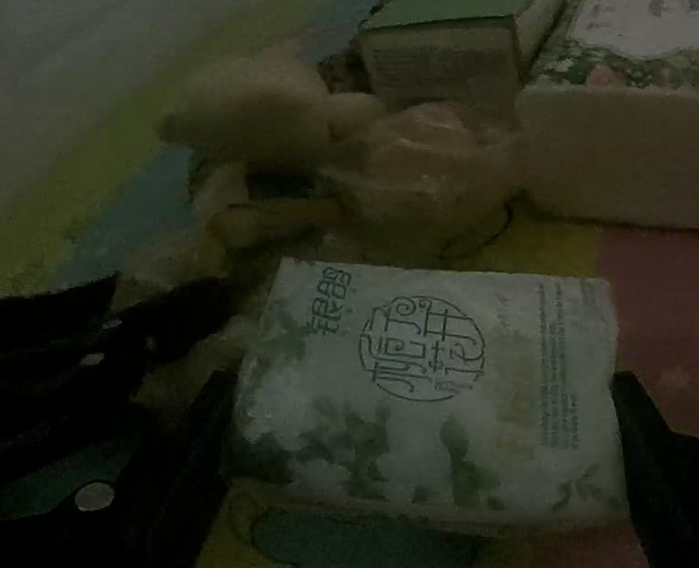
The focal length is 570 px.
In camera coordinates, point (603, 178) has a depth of one hundred sixty-eight millimetres.
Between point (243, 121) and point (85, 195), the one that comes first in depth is point (243, 121).
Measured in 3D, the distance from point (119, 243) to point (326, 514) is two hundred twenty millimetres.
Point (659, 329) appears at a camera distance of one hundred forty-eight millimetres.
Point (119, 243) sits two hundred seventy-eight millimetres from the camera.
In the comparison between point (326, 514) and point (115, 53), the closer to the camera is point (326, 514).
